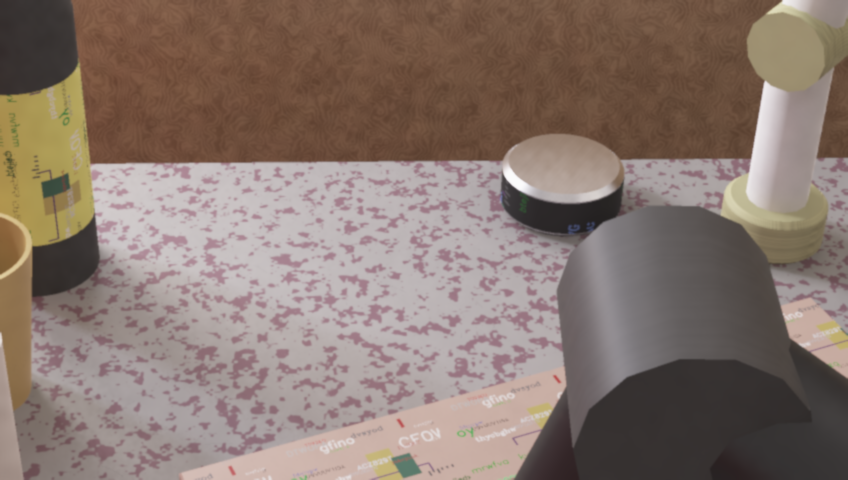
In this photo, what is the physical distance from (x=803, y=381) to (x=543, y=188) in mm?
731

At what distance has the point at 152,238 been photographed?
112.0 centimetres

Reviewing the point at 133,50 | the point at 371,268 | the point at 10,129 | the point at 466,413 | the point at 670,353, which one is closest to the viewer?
the point at 670,353

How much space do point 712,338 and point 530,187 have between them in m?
0.743

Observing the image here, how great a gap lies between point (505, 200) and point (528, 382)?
1.406ft

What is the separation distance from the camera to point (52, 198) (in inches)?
40.44

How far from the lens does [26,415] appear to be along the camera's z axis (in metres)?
0.972

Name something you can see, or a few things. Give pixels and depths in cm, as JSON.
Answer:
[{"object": "can", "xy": [561, 184], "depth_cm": 112.4}]

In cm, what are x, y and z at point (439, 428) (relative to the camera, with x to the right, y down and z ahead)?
(0.7, 8.0, 70.1)

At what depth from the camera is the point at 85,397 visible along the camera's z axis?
3.237ft

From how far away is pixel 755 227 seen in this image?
1.099 meters

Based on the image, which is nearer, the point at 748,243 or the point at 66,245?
the point at 748,243

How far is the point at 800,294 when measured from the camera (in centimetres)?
108.9

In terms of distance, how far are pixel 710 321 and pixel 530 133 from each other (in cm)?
101.7

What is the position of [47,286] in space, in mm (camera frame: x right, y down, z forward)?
(-242, 30, 1062)

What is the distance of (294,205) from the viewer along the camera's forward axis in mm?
1157

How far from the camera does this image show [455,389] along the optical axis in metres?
1.002

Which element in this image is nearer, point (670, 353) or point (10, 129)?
point (670, 353)
